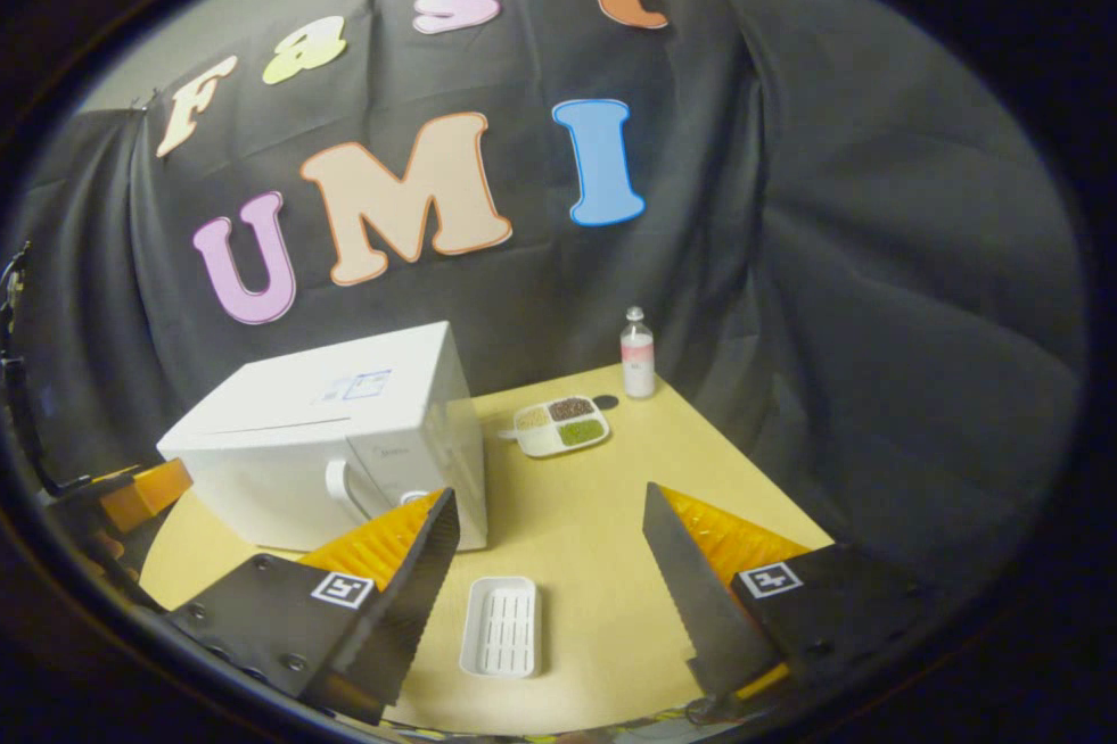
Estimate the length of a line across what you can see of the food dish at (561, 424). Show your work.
Real size ≈ 16.1 cm
Edges: (512, 437), (604, 416)
Apparent size = sqrt((604 - 512)^2 + (437 - 416)^2) = 94 px
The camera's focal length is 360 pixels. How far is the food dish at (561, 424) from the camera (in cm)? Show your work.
Depth = focal length * real size / apparent size = 360 * 16.1 / 94 = 61.7 cm
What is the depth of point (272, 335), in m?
0.630
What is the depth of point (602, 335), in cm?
75.7
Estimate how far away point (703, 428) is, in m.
0.525
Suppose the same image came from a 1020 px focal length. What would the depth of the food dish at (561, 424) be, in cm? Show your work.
Depth = focal length * real size / apparent size = 1020 * 16.1 / 94 = 174.7 cm
